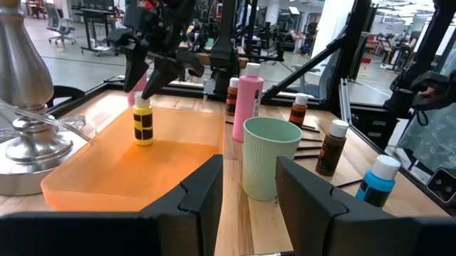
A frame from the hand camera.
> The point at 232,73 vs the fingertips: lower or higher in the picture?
The point at 232,73 is higher in the picture.
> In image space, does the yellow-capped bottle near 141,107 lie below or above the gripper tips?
In the picture, the yellow-capped bottle near 141,107 is above the gripper tips.
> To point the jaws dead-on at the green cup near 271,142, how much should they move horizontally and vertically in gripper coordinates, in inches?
In gripper coordinates, pointing the fingers straight at the green cup near 271,142 calls for a shift of 1.8 inches to the right and 2.5 inches down.
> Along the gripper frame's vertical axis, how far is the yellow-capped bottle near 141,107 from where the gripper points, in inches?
The gripper should go 2.1 inches down.
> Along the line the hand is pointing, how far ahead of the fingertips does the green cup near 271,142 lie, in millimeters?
I'd say 184 millimeters.
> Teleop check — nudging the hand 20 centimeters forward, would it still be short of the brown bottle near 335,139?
yes
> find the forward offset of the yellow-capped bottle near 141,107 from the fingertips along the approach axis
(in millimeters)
Roughly 334 millimeters ahead of the tips.
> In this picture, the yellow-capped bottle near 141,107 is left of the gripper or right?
Hmm, left.
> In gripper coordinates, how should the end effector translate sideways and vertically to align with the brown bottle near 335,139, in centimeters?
The gripper should go 19.7 centimeters to the right and 11.6 centimeters down.
